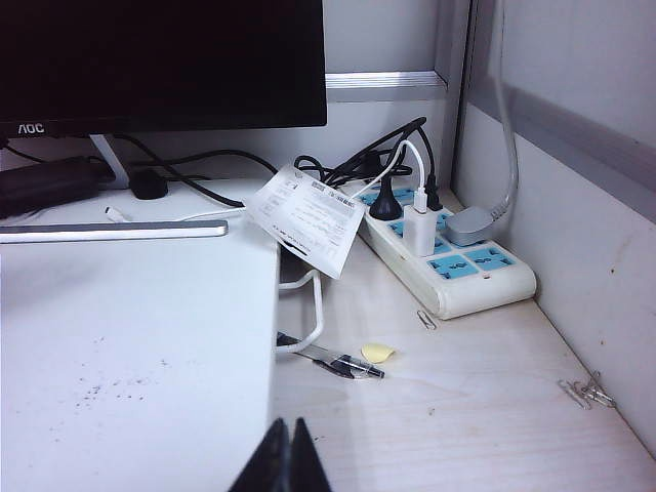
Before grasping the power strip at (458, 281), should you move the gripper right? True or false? True.
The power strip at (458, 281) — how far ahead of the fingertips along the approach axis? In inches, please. The power strip at (458, 281) is 10.3 in ahead.
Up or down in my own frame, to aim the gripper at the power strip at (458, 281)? You'd move down.
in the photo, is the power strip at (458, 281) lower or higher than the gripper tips In the photo, the power strip at (458, 281) appears higher than the gripper tips.
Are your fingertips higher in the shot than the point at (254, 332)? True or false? False.
